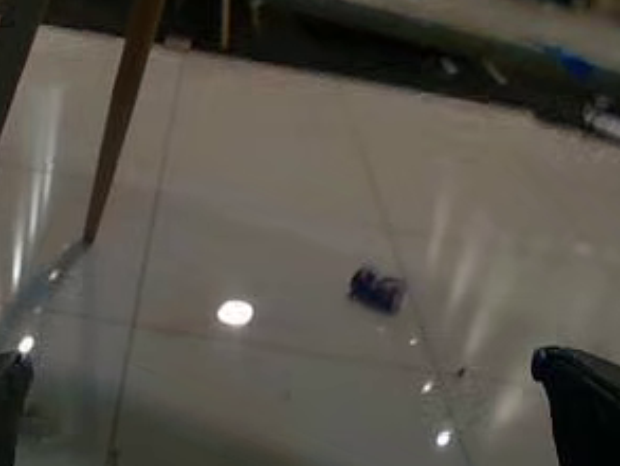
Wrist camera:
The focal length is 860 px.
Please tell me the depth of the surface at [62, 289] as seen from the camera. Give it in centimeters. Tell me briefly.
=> The camera sees the surface at [62, 289] at a depth of 139.7 centimeters.
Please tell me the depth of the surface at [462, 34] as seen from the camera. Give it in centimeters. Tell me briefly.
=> The camera sees the surface at [462, 34] at a depth of 76.6 centimeters.
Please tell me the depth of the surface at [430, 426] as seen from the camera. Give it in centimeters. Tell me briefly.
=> The camera sees the surface at [430, 426] at a depth of 130.9 centimeters.
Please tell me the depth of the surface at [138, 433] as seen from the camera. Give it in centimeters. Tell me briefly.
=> The camera sees the surface at [138, 433] at a depth of 115.1 centimeters.
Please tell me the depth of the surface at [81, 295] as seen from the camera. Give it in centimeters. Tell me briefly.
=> The camera sees the surface at [81, 295] at a depth of 139.2 centimeters.
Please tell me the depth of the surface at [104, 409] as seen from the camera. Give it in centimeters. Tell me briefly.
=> The camera sees the surface at [104, 409] at a depth of 117.6 centimeters.
